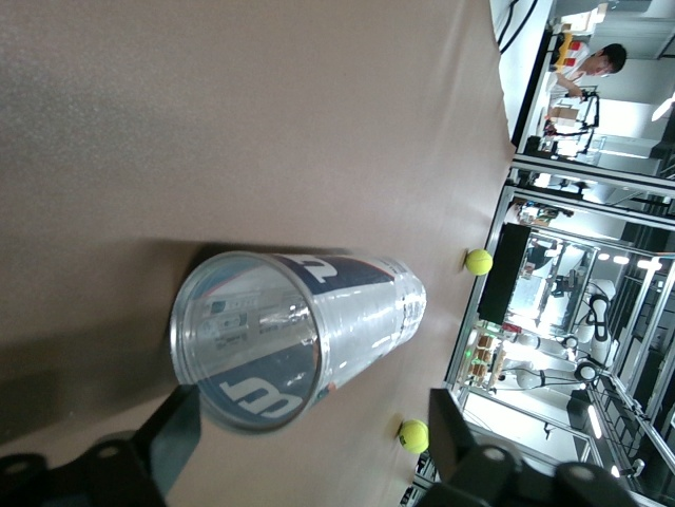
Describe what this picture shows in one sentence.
A clear plastic container with blue and white labelling sits on a brown tabletop in front of dark gripper fingers, with two yellow-green balls near the table's edge and a workshop with robot arms and a person in the background.
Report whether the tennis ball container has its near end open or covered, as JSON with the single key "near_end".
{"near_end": "covered"}
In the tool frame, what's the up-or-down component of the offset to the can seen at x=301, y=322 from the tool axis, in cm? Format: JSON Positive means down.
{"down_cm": -2.7}
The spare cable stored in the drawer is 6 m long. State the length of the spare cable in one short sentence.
The spare cable is 6 m long.
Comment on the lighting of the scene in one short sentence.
The scene is lit by bright overhead lights, and the container casts a soft shadow on the table.
